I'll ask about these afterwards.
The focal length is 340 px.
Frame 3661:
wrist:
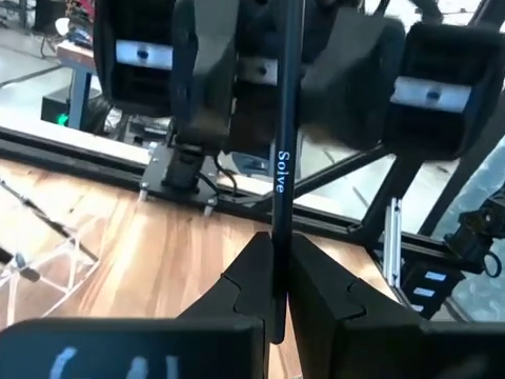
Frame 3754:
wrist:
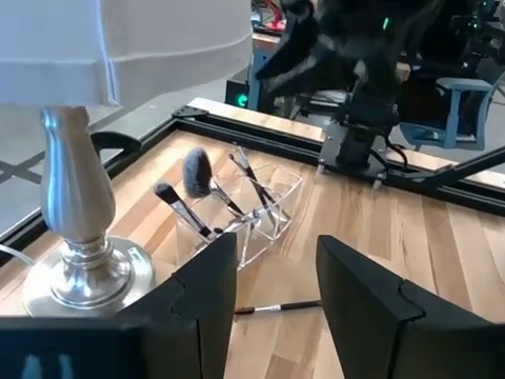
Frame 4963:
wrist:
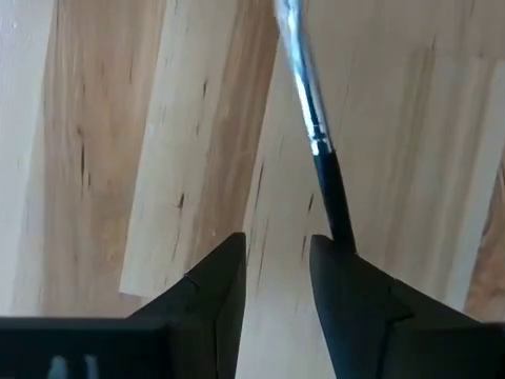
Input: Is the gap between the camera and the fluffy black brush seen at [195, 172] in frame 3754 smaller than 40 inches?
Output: yes
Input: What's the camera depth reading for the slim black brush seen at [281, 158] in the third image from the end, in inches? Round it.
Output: 4 inches
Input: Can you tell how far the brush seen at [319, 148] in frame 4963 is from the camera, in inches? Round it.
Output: 5 inches
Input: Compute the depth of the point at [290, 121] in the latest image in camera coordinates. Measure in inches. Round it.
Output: 5 inches
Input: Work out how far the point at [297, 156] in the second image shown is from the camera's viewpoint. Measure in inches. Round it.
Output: 26 inches
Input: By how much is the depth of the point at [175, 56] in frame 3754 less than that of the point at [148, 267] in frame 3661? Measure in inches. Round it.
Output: 10 inches
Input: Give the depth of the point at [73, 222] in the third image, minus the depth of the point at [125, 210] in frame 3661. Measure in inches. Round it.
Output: -14 inches
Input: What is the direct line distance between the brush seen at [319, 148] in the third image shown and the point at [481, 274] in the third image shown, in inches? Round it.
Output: 3 inches
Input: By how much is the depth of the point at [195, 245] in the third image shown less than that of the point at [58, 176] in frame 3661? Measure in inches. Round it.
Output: 15 inches
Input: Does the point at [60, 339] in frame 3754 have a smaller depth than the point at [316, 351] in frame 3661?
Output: yes
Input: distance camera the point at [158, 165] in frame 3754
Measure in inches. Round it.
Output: 23 inches
